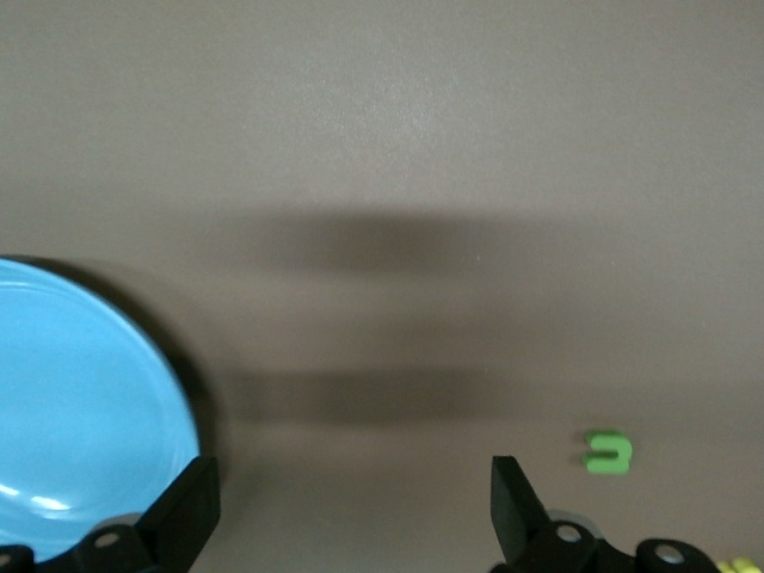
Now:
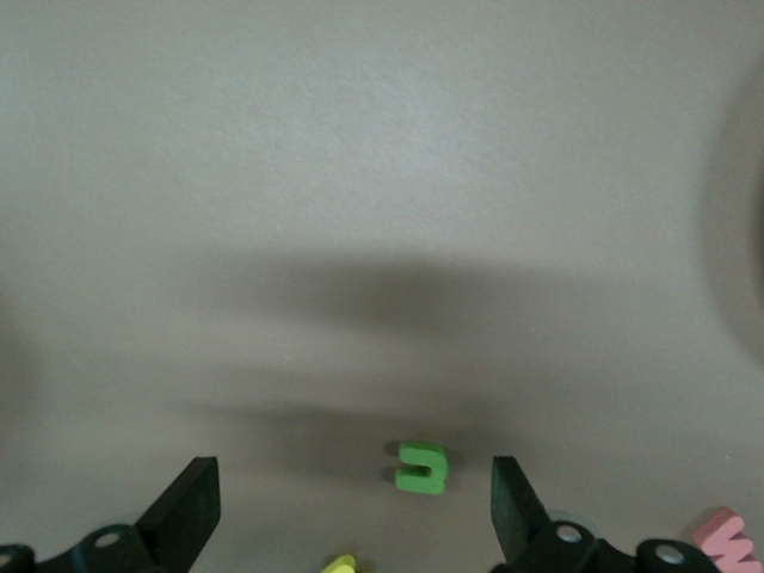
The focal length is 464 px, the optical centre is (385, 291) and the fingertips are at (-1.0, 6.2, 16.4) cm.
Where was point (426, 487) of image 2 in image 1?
[614, 468]
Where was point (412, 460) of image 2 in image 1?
[601, 447]
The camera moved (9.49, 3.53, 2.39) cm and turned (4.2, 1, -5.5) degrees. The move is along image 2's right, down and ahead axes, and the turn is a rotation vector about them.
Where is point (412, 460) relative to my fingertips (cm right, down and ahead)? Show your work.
Match in image 1: (601, 447)
Lens distortion: small
Corrected for the turn = (601, 447) rotated by (-4.2, -1, 5.5) degrees = (580, 505)
Disparity in x = 580 - 412 = 168 px
Pixels from centre = 580 - 385 = 195 px
Depth = (focal length × move right - pixels from centre × move ahead) / disparity = (464 × 9.49 - 195 × 2.39) / 168 = (4403.36 - 466.05) / 168 = 3937.31 / 168 = 23.4 cm
Right of the camera = (x - centre x) × depth / focal length = (412 - 385) × 23.4 / 464 = 1.4 cm
Down from the camera = (y - centre y) × depth / focal length = (460 - 291) × 23.4 / 464 = 8.5 cm
Offset = (right, down, depth) - fingertips = (1.4, 8.5, 23.4) - (-1.0, 6.2, 16.4) = (2.4, 2.3, 7.0) cm
Between the fingers? no
